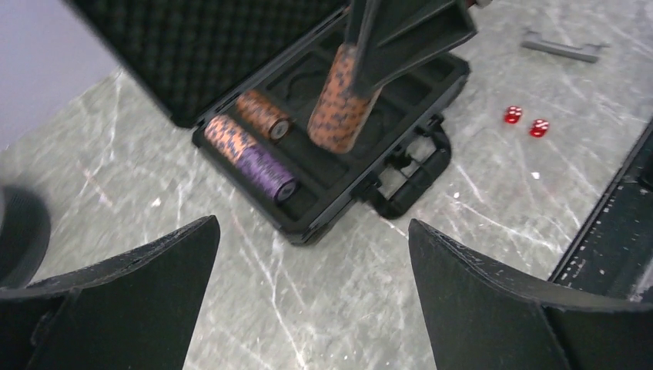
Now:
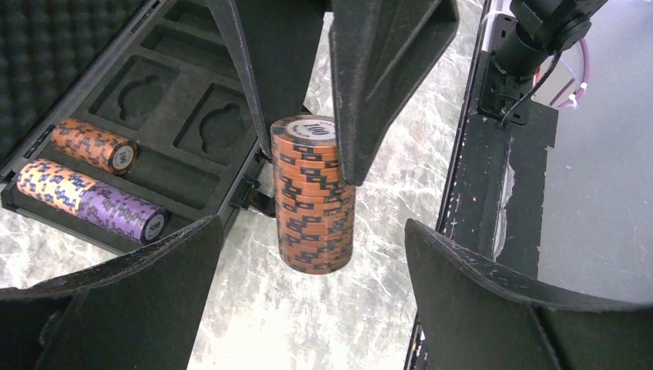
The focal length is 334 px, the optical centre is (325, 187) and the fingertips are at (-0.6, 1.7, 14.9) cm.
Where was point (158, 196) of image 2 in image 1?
[297, 168]
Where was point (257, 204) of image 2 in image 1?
[374, 201]
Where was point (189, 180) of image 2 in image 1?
[323, 163]
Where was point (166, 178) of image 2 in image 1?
[306, 156]
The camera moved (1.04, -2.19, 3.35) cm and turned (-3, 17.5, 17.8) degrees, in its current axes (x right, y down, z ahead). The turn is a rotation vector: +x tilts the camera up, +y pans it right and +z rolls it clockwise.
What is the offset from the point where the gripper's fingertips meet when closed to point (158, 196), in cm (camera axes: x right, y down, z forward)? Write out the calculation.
Match in image 1: (297, 168)
Lens distortion: small, but the shift is too small to rely on once the turn is undone
Depth by eye ≈ 33.1 cm
Right of the camera ≈ -16.7 cm
Down from the camera ≈ 0.9 cm
From the fingertips = (right, down, depth) - fingertips = (-16.7, 0.9, 33.1) - (-0.6, 1.7, 14.9) = (-16.1, -0.8, 18.2) cm
If I closed now, would that point be between the fingertips? no
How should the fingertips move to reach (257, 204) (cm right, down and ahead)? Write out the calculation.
Match in image 1: (374, 201)
Lens distortion: small
With the camera's turn undone = (374, 201) rotated by (3, -17.5, -17.8) degrees = (272, 184)
Parallax in y = 184 - 204 = -20 px
Pixels from centre = 184 - 187 = -3 px
Depth = (focal length * move down - pixels from centre * move ahead) / parallax = (334 * (-2.19) - (-3) * 3.35) / (-20) = (-731.46 - (-10.05)) / (-20) = -721.41 / (-20) = 36.1 cm
Right of the camera = (x - centre x) * depth / focal length = (257 - 325) * 36.1 / 334 = -7.3 cm
Down from the camera = (y - centre y) * depth / focal length = (204 - 187) * 36.1 / 334 = 1.8 cm
From the fingertips = (right, down, depth) - fingertips = (-7.3, 1.8, 36.1) - (-0.6, 1.7, 14.9) = (-6.7, 0.1, 21.2) cm
If I closed now, would that point be between the fingertips? no
